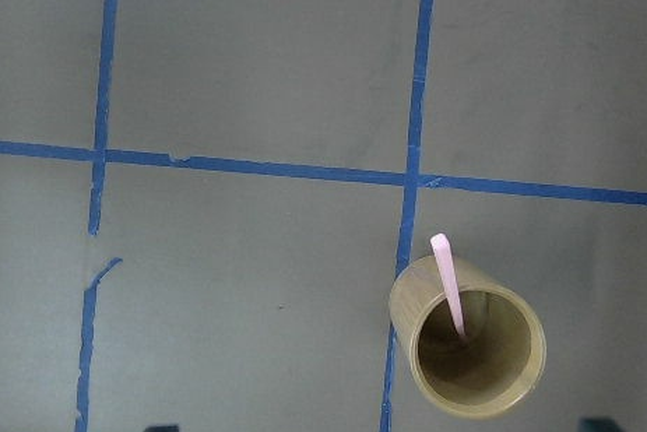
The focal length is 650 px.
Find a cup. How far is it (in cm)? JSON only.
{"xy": [474, 379], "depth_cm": 43.2}
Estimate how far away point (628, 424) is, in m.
0.513
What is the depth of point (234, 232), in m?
0.509
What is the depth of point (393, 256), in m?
0.508
